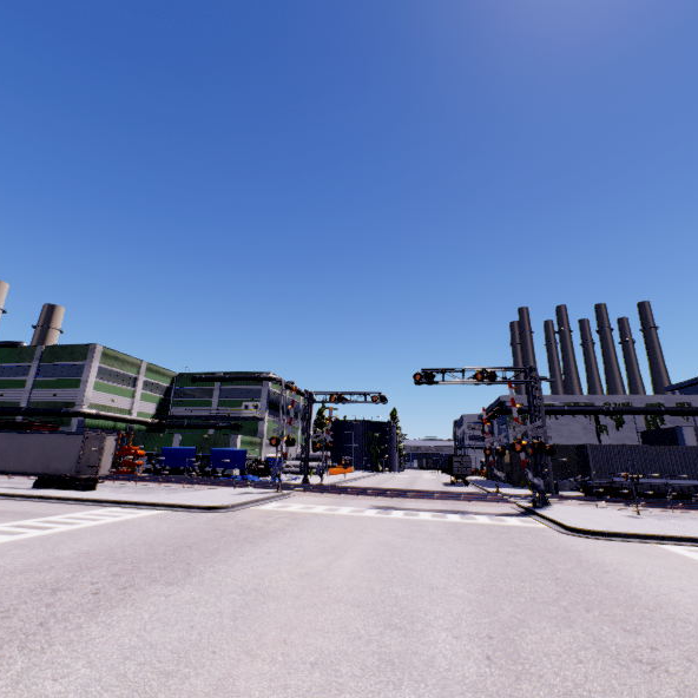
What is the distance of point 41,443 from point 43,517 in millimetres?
13196

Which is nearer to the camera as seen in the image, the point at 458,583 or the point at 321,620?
the point at 321,620

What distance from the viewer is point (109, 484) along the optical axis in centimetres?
3043

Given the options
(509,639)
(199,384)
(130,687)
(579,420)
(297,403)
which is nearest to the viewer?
(130,687)

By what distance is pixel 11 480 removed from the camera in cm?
3203

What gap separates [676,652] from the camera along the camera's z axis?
5793 millimetres

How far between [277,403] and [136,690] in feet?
191

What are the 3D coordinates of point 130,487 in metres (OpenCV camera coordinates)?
(-16.68, 10.61, 28.74)

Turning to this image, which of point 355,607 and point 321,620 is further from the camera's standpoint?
point 355,607

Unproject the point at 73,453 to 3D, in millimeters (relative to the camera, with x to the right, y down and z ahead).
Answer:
(-17985, 6863, 24528)

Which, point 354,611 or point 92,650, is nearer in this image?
point 92,650

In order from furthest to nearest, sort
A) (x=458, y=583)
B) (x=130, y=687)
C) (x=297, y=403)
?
(x=297, y=403) → (x=458, y=583) → (x=130, y=687)

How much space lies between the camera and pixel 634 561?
37.3ft

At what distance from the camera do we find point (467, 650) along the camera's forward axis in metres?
5.60

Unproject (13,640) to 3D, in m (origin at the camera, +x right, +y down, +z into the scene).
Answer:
(-4.72, 4.11, 5.34)

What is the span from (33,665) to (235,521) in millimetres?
11431

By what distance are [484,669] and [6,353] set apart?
63680 millimetres

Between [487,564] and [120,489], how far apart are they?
27.6 metres

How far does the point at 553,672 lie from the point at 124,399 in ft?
184

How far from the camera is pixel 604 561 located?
442 inches

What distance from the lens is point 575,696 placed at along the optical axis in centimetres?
459

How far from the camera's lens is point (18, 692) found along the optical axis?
4218mm

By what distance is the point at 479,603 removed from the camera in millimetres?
7510
